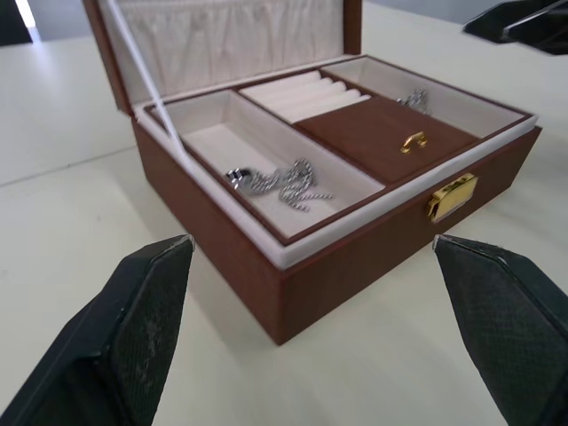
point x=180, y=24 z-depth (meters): 0.251
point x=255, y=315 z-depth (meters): 0.172
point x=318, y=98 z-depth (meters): 0.256
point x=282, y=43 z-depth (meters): 0.306
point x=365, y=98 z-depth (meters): 0.257
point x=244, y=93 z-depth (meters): 0.256
